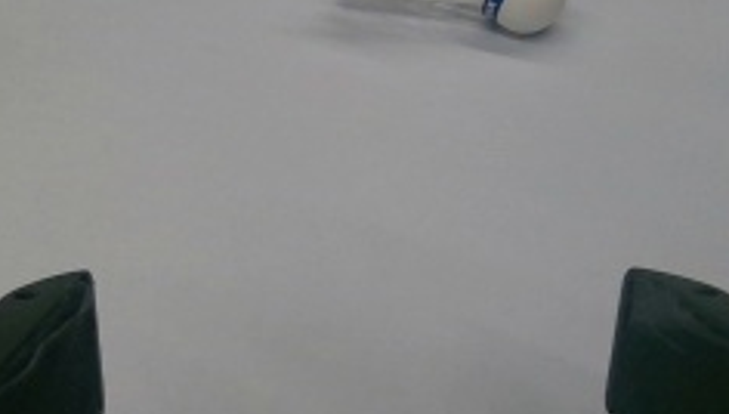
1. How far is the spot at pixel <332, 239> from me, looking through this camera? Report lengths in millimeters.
Maybe 185 millimeters.
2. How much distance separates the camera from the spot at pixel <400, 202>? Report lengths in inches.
The camera is 7.6 inches from the spot at pixel <400, 202>.
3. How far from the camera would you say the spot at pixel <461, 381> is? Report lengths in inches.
The camera is 6.1 inches from the spot at pixel <461, 381>.
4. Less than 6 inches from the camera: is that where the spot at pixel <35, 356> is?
Yes.
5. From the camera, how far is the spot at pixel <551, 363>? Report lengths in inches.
I'd say 6.2 inches.
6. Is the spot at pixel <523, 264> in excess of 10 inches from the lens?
No.
